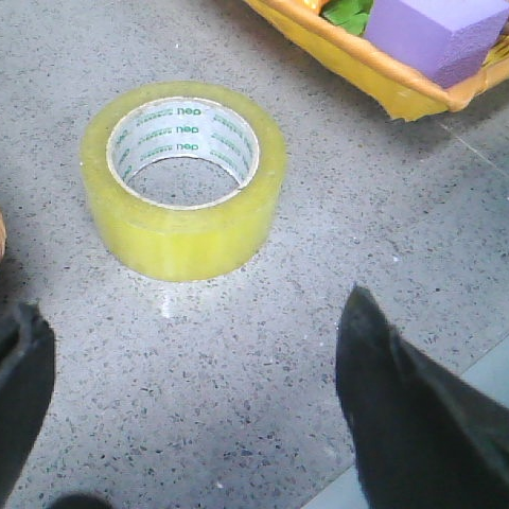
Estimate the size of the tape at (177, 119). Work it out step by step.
Actual span ≈ 11.8 cm
Edges: (183, 82), (183, 280)
Apparent span = 280 − 82 = 198 px
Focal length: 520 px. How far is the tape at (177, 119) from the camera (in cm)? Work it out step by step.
Distance from the camera = focal length × actual span / apparent span = 520 × 11.8 / 198 = 31.0 cm
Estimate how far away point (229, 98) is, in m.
0.30
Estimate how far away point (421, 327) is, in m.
0.28
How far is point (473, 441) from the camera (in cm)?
6.9
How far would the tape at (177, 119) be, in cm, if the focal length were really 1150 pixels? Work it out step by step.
Distance from the camera = focal length × actual span / apparent span = 1150 × 11.8 / 198 = 68.5 cm
